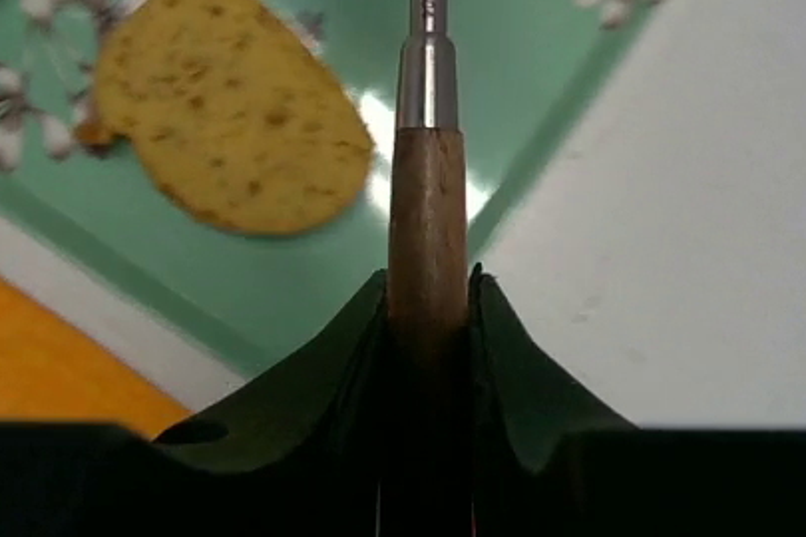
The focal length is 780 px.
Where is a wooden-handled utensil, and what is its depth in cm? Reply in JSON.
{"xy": [424, 490], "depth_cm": 9.9}
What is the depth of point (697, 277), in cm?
36.4
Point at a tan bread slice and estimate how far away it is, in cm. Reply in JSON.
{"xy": [239, 122], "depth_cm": 30.5}
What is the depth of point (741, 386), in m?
0.367
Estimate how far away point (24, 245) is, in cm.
31.5
